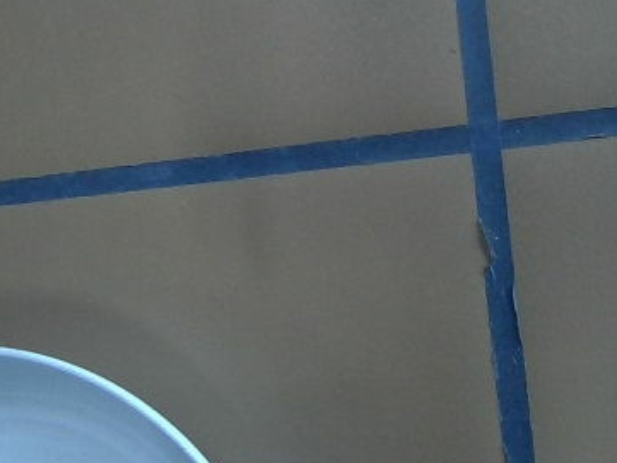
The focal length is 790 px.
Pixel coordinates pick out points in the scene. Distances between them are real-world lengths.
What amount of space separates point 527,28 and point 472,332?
0.354 feet

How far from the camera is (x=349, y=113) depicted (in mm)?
285

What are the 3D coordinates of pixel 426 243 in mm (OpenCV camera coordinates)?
(42, 4, 281)

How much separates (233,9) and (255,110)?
0.04m

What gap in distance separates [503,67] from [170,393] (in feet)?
0.56

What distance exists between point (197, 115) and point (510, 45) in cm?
11.7

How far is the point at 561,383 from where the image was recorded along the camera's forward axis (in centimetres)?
27.5

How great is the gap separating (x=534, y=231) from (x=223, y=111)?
0.12 meters

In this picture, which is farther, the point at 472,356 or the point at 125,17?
the point at 125,17

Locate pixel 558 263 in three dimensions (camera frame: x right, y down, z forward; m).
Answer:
(0.085, 0.011, 0.274)

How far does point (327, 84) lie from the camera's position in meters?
0.29

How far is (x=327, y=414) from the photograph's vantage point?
0.29 meters

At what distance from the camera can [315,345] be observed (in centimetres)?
29.0

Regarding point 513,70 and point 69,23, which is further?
point 69,23

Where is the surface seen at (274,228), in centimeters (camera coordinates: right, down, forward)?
(-1.3, -0.1, 29.1)

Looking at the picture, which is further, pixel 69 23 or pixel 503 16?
pixel 69 23

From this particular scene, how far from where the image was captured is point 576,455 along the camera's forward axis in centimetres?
27.4

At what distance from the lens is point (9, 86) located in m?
0.31

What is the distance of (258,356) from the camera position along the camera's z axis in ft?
0.96

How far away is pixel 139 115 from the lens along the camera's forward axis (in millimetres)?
300

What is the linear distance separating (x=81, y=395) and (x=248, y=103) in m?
0.12
